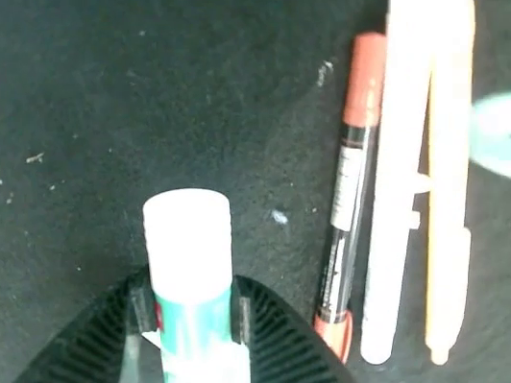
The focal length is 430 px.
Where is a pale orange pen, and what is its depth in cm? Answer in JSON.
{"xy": [449, 182], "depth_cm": 14.7}
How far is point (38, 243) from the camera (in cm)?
16.8
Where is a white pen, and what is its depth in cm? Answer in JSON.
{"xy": [399, 173], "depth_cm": 14.6}
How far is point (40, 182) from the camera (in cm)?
15.8
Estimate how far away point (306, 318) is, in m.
0.18
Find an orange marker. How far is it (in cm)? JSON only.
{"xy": [347, 198], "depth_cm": 15.2}
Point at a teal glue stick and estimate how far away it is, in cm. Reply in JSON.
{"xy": [184, 266], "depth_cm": 11.7}
